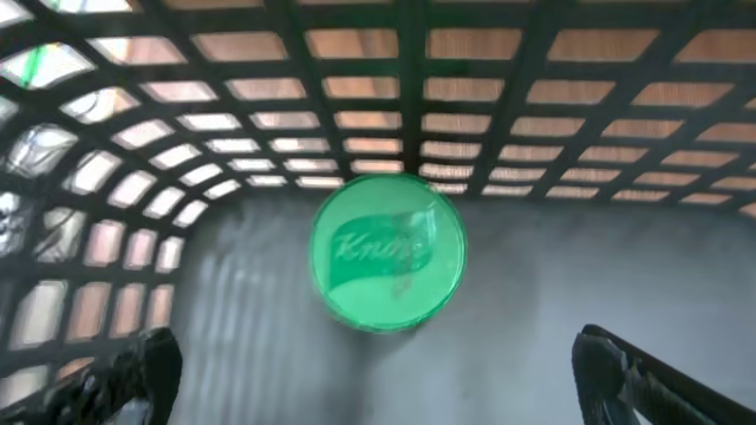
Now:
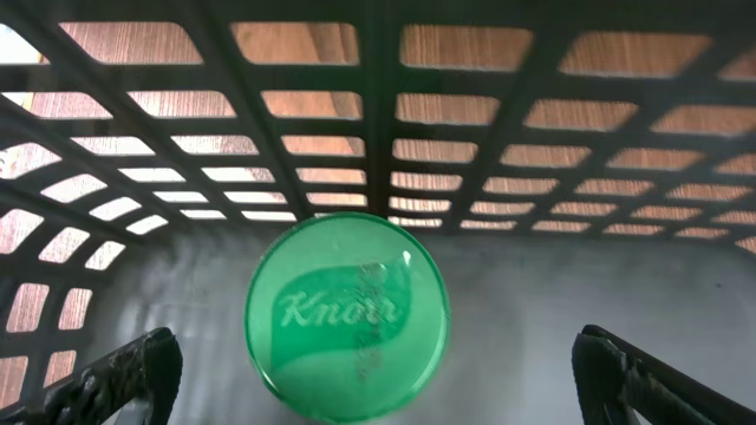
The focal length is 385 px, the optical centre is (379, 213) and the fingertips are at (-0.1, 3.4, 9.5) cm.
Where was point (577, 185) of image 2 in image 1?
[581, 153]
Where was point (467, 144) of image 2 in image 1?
[483, 117]
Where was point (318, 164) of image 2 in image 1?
[364, 135]
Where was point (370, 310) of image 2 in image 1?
[403, 247]
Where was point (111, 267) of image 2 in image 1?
[194, 223]
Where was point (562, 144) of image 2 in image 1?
[561, 116]
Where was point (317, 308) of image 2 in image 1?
[363, 245]
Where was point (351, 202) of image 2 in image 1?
[390, 168]
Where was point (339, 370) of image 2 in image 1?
[380, 290]
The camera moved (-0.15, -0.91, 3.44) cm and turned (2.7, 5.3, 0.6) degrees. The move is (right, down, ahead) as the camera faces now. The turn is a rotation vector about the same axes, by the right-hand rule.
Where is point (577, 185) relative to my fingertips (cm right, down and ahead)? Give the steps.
Same point in image 1: (581, 153)
Lens distortion: small
Without the rotation = (581, 153) rotated by (-2.7, -5.3, -0.6) degrees = (536, 172)
Shift in x = 536 - 577 = -41 px
Pixels from centre = 536 - 379 = 157 px
Depth = (focal length * move right - pixels from centre * move ahead) / shift = (385 * (-0.15) - 157 * 3.44) / (-41) = (-57.75 - 540.08) / (-41) = -597.83 / (-41) = 14.6 cm
Right of the camera = (x - centre x) * depth / focal length = (577 - 379) * 14.6 / 385 = 7.5 cm
Down from the camera = (y - centre y) * depth / focal length = (185 - 213) * 14.6 / 385 = -1.1 cm
Offset = (right, down, depth) - fingertips = (7.5, -1.1, 14.6) - (-0.1, 3.4, 9.5) = (7.6, -4.5, 5.1) cm
Between the fingers? no
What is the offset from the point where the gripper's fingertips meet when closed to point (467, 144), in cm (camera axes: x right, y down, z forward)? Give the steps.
Same point in image 1: (483, 117)
Lens distortion: small
Without the rotation = (483, 117) rotated by (-2.7, -5.3, -0.6) degrees = (444, 137)
Shift in x = 444 - 467 = -23 px
Pixels from centre = 444 - 379 = 65 px
Depth = (focal length * move right - pixels from centre * move ahead) / shift = (385 * (-0.15) - 65 * 3.44) / (-23) = (-57.75 - 223.6) / (-23) = -281.35 / (-23) = 12.2 cm
Right of the camera = (x - centre x) * depth / focal length = (467 - 379) * 12.2 / 385 = 2.8 cm
Down from the camera = (y - centre y) * depth / focal length = (144 - 213) * 12.2 / 385 = -2.2 cm
Offset = (right, down, depth) - fingertips = (2.8, -2.2, 12.2) - (-0.1, 3.4, 9.5) = (2.9, -5.6, 2.7) cm
Between the fingers? no
